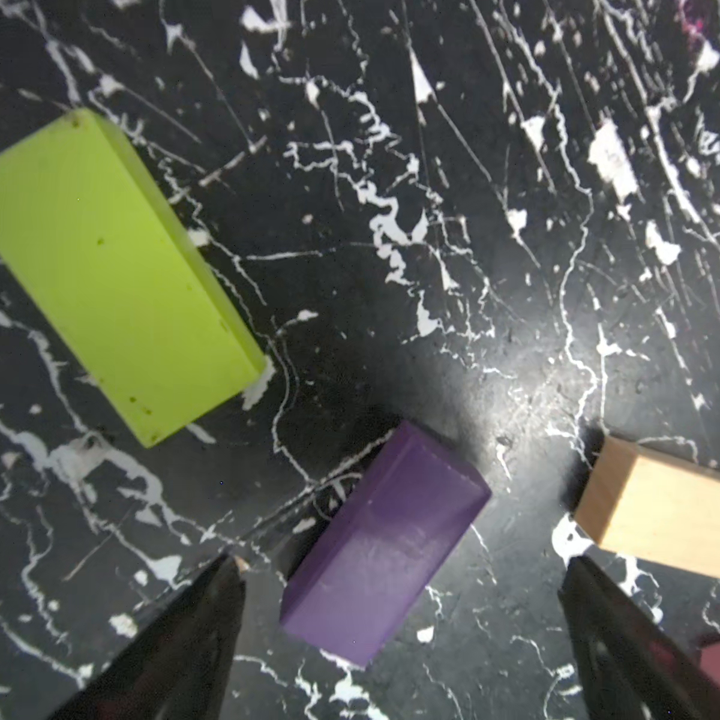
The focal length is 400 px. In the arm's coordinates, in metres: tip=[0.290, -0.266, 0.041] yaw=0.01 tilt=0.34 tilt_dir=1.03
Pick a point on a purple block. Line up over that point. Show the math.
Purple block: pixel (386, 542)
Where the gripper would land: (402, 545)
Offset right in the image ≈ -0.004 m
Offset up in the image ≈ 0.002 m
Image right, in the arm's axes = (cos(yaw), sin(yaw)) = (cos(0.01), sin(0.01)) = (1.000, 0.010)
Image up, in the arm's axes = (-sin(yaw), cos(yaw)) = (-0.010, 1.000)
Move = offset right × image right + offset up × image up = -0.004 × (1.000, 0.010) + 0.002 × (-0.010, 1.000) = (-0.004, 0.002) m
New position = tip + move = (0.290, -0.266) + (-0.004, 0.002) = (0.286, -0.264) m
Distance to move = √((-0.004)² + 0.002²) = 0.004 m
Lined up before moving (within 0.02 m)? 0.004 < 0.02, so yes
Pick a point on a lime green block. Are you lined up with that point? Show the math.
Lime green block: pixel (108, 275)
Where the gripper would land: (402, 545)
Offset right in the image ≈ -0.061 m
Offset up in the image ≈ 0.067 m
Image right, in the arm's axes = (cos(yaw), sin(yaw)) = (cos(0.01), sin(0.01)) = (1.000, 0.010)
Image up, in the arm's axes = (-sin(yaw), cos(yaw)) = (-0.010, 1.000)
Move = offset right × image right + offset up × image up = -0.061 × (1.000, 0.010) + 0.067 × (-0.010, 1.000) = (-0.062, 0.066) m
New position = tip + move = (0.290, -0.266) + (-0.062, 0.066) = (0.228, -0.200) m
Distance to move = √((-0.062)² + 0.066²) = 0.091 m
Lined up (within 0.02 m)? 0.091 ≥ 0.02, so no
